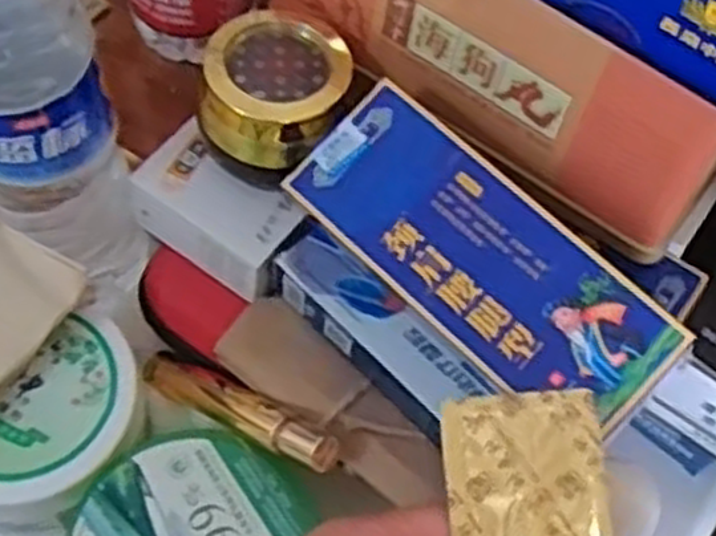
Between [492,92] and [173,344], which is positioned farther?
[173,344]

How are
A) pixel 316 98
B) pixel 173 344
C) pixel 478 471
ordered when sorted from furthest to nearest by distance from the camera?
1. pixel 173 344
2. pixel 316 98
3. pixel 478 471

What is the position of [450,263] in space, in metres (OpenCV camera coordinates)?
(0.034, -0.002, 0.364)

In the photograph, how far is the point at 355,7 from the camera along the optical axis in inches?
16.07

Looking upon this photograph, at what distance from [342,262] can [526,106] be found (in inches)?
3.88

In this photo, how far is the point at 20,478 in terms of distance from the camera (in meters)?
0.394

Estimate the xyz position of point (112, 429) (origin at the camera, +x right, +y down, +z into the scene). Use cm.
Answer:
(-10.1, 6.6, 40.6)

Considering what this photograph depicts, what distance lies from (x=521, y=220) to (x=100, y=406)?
190 millimetres

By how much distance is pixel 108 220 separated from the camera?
43.8 centimetres

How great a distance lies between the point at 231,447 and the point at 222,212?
0.324 feet

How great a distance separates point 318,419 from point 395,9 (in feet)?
0.552

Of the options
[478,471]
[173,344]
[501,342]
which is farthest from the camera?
[173,344]

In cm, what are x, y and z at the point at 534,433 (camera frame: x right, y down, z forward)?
(5.7, 5.3, 31.4)

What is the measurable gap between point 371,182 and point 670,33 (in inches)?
4.73

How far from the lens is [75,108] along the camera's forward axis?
371 millimetres

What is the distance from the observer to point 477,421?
0.314 m

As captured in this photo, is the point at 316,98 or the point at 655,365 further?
the point at 316,98

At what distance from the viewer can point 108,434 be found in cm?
40.4

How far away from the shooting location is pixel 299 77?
1.284 feet

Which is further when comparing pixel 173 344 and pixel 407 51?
pixel 173 344

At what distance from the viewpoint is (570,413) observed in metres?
0.316

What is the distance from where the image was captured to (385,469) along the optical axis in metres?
0.393

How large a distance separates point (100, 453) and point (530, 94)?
8.82 inches
